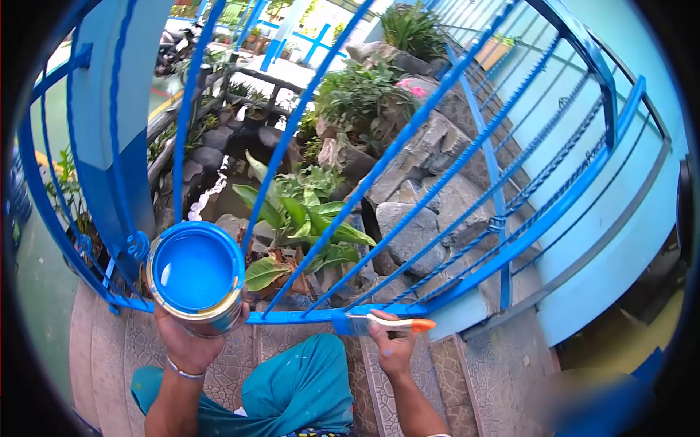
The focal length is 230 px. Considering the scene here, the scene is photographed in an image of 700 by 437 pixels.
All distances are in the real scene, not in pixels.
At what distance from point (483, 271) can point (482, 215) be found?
0.682ft

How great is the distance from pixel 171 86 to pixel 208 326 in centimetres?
570.1

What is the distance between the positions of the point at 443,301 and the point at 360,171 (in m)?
0.85

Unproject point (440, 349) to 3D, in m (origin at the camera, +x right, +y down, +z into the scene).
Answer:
(0.342, 0.540, 0.706)

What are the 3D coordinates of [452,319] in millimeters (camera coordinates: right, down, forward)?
(384, 417, 729)

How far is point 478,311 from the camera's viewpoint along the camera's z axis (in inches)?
25.43

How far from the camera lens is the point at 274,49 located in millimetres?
7840

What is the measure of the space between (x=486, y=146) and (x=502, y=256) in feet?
1.53

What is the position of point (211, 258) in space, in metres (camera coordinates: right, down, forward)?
(-0.144, 0.048, 0.193)

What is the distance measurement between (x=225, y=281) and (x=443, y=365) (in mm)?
855

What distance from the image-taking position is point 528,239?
0.58 metres

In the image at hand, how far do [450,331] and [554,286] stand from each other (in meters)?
0.43

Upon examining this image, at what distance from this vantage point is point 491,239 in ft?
2.83

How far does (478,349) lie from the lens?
684 millimetres

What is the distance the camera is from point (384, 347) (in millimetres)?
312

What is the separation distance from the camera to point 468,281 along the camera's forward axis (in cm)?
69.9

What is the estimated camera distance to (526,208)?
1.22m

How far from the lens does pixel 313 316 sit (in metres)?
0.63
